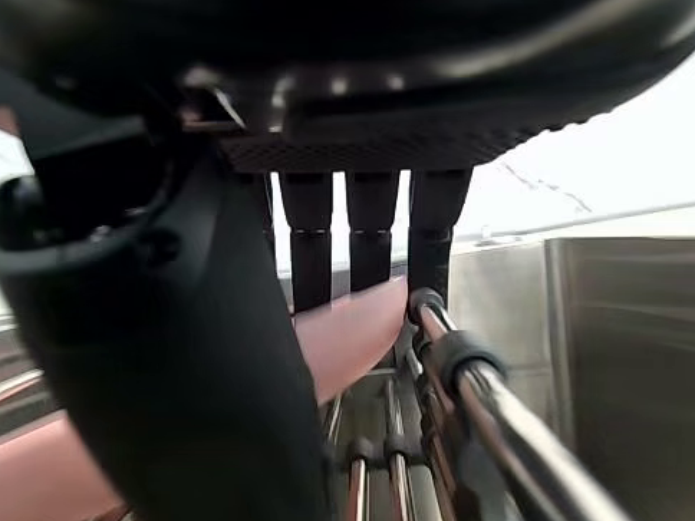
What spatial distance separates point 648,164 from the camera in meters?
0.390

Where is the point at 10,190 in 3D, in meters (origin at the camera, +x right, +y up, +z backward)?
(-0.043, 0.009, -0.056)

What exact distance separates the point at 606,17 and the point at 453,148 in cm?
3.3

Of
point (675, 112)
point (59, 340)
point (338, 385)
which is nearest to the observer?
point (59, 340)

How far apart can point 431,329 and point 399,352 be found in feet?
0.116

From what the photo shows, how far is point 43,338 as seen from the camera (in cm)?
5.0

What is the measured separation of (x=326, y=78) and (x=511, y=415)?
0.168ft

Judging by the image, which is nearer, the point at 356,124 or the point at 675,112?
the point at 356,124

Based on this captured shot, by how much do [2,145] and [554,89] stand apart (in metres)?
0.544

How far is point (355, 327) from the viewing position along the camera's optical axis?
0.341 feet

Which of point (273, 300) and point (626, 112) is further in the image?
point (626, 112)

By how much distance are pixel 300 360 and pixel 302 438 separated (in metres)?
0.012

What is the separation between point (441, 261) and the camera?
0.480ft

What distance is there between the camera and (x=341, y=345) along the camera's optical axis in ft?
0.328

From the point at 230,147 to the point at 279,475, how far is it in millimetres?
51

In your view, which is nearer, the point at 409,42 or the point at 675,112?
the point at 409,42

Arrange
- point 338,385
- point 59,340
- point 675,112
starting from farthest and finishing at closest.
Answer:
point 675,112 > point 338,385 > point 59,340

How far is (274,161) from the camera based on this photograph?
80mm

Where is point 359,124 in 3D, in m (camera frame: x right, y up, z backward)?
(0.002, 0.019, -0.063)

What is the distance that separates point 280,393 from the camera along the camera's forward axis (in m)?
0.063

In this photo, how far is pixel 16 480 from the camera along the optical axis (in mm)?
69

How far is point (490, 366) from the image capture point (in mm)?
73

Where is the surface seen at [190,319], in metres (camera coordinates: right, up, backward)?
(-0.020, -0.007, -0.053)
